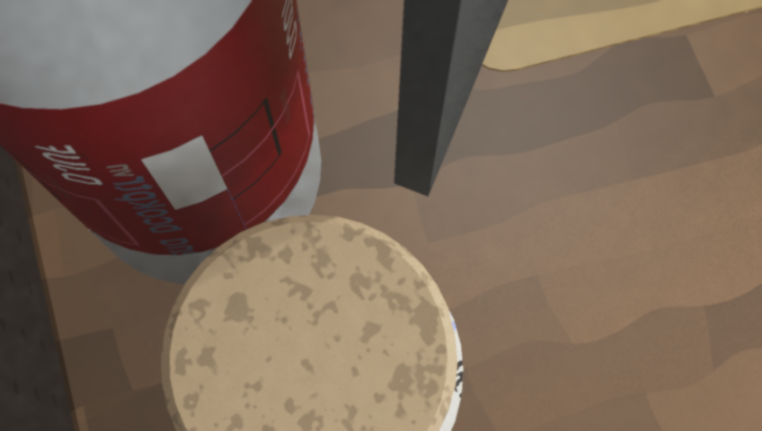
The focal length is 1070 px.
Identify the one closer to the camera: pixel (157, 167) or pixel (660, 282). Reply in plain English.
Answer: Pixel (157, 167), I think.
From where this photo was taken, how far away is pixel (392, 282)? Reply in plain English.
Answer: Its depth is about 20.4cm.
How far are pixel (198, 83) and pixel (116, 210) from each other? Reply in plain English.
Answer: 6.4cm
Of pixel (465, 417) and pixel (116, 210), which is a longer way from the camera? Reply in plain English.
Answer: The more distant is pixel (465, 417).
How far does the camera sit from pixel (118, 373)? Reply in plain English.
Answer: I'd estimate 31.9cm.
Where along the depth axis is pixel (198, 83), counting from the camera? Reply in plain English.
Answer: Roughly 19.2cm.
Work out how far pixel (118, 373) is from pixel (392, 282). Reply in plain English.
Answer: About 14.4cm apart.
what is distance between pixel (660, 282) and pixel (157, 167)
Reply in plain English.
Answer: Around 17.3cm.
